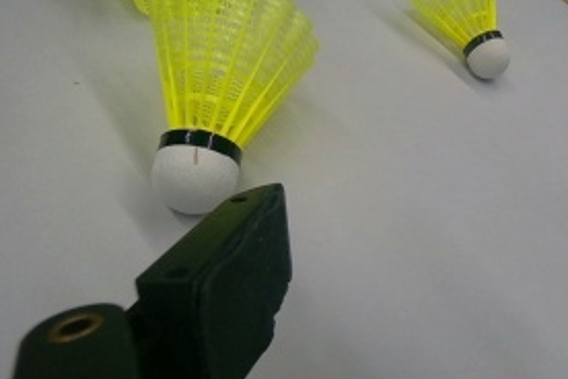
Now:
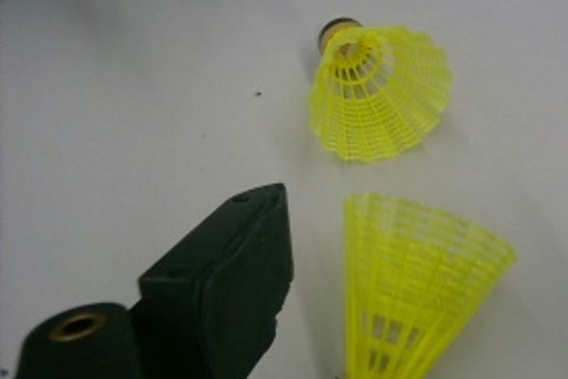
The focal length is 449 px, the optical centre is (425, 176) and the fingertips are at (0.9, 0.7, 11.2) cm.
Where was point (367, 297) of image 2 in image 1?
[182, 57]
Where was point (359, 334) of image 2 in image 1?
[178, 93]
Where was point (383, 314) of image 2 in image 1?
[200, 69]
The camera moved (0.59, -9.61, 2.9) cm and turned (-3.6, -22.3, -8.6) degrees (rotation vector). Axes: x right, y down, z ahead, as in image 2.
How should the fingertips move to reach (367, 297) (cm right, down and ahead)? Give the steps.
Same point in image 1: (182, 57)
Lens distortion: small
Corrected for the turn = (182, 57) rotated by (3.6, 22.3, 8.6) degrees = (394, 21)
Parallax in y = 21 - 297 = -276 px
Pixels from centre = 21 - 176 = -155 px
Depth = (focal length * move down - pixels from centre * move ahead) / parallax = (449 * (-9.61) - (-155) * 2.9) / (-276) = (-4314.89 - (-449.5)) / (-276) = -3865.39 / (-276) = 14.0 cm
Right of the camera = (x - centre x) * depth / focal length = (367 - 425) * 14.0 / 449 = -1.8 cm
Down from the camera = (y - centre y) * depth / focal length = (297 - 176) * 14.0 / 449 = 3.8 cm
Offset = (right, down, depth) - fingertips = (-1.8, 3.8, 14.0) - (0.9, 0.7, 11.2) = (-2.7, 3.1, 2.8) cm
Between the fingers? no
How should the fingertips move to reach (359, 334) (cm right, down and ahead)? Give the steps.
Same point in image 1: (178, 93)
Lens distortion: small
Corrected for the turn = (178, 93) rotated by (3.6, 22.3, 8.6) degrees = (386, 54)
Parallax in y = 54 - 334 = -280 px
Pixels from centre = 54 - 176 = -122 px
Depth = (focal length * move down - pixels from centre * move ahead) / parallax = (449 * (-9.61) - (-122) * 2.9) / (-280) = (-4314.89 - (-353.8)) / (-280) = -3961.09 / (-280) = 14.1 cm
Right of the camera = (x - centre x) * depth / focal length = (359 - 425) * 14.1 / 449 = -2.1 cm
Down from the camera = (y - centre y) * depth / focal length = (334 - 176) * 14.1 / 449 = 5.0 cm
Offset = (right, down, depth) - fingertips = (-2.1, 5.0, 14.1) - (0.9, 0.7, 11.2) = (-3.0, 4.3, 2.9) cm
Between the fingers? no
